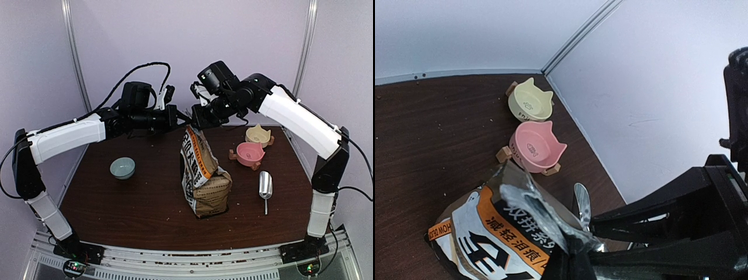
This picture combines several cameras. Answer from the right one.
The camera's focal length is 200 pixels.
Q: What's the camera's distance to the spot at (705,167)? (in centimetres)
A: 10.5 cm
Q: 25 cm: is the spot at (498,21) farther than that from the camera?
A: yes
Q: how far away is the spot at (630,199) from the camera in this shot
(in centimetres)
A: 74.6 cm
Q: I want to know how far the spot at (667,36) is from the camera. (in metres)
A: 0.513 m
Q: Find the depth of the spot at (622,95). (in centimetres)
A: 65.9 cm
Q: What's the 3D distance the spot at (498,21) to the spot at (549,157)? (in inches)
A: 15.2 in
